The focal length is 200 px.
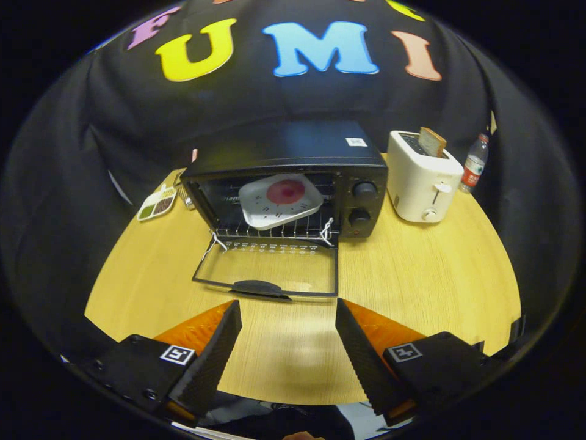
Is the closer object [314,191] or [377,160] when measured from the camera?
[377,160]

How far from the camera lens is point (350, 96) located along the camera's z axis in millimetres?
522

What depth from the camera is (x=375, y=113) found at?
1.840ft

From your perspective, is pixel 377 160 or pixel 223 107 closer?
pixel 377 160

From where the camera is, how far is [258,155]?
290mm

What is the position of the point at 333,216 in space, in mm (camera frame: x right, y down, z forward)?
(68, -8, 325)

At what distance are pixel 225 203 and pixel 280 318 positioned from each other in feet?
0.98

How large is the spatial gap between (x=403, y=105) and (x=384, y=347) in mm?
803

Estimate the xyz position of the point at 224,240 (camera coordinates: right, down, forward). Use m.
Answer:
(-0.139, 0.048, 0.385)

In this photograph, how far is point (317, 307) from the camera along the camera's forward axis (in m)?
0.28

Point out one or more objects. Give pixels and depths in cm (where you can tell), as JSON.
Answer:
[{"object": "wooden table", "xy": [444, 275], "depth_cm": 27.8}, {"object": "booth wall", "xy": [78, 153]}, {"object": "white toaster", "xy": [423, 180], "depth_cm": 30.0}, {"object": "toaster oven", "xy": [285, 183], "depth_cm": 43.0}]

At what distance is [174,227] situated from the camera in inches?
18.83

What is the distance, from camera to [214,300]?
30.0cm

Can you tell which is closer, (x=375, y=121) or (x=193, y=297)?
(x=193, y=297)

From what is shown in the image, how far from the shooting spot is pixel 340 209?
12.11 inches

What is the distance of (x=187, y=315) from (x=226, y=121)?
2.225 ft

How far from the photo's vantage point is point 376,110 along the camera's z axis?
0.55 metres

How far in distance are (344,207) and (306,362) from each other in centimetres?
27.6
